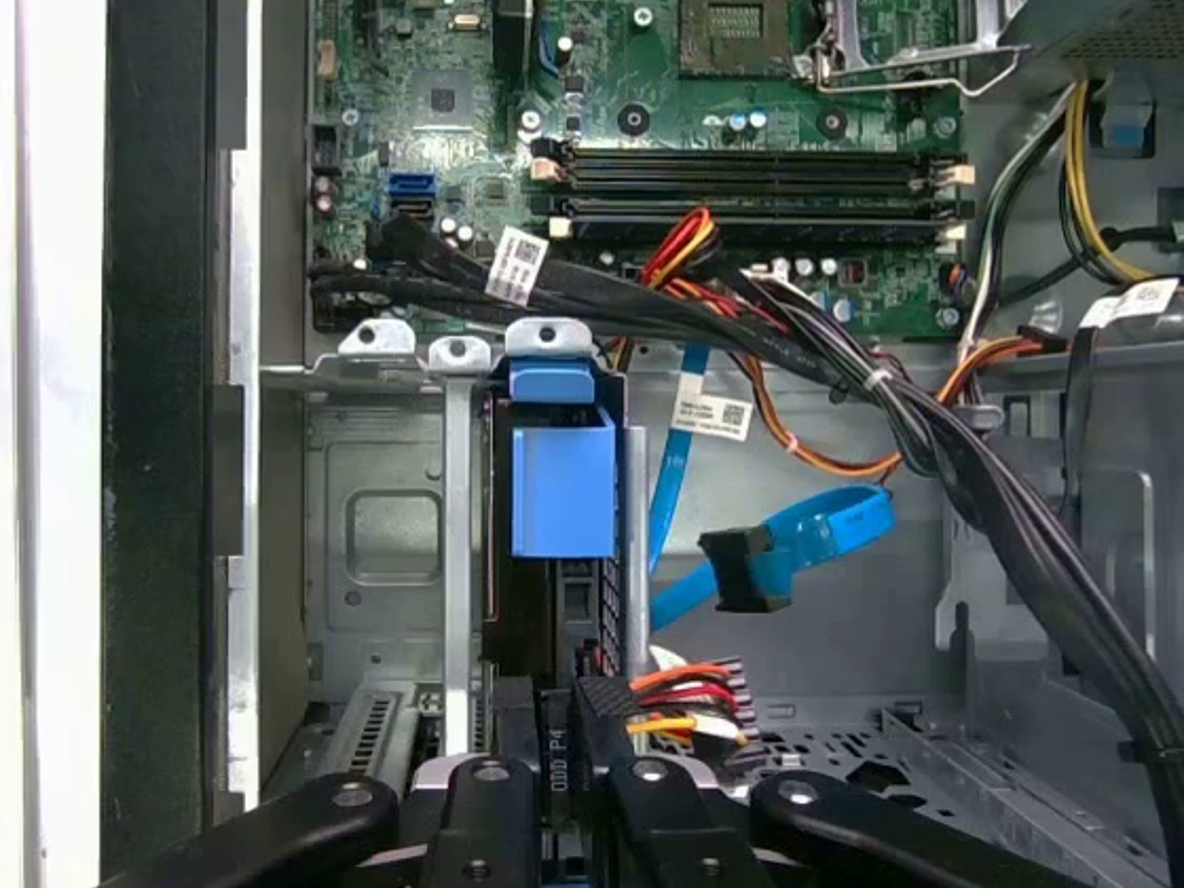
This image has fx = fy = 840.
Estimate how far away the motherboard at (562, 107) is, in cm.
31.4
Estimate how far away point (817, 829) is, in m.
0.102
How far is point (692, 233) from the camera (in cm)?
25.1
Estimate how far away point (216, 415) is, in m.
0.155
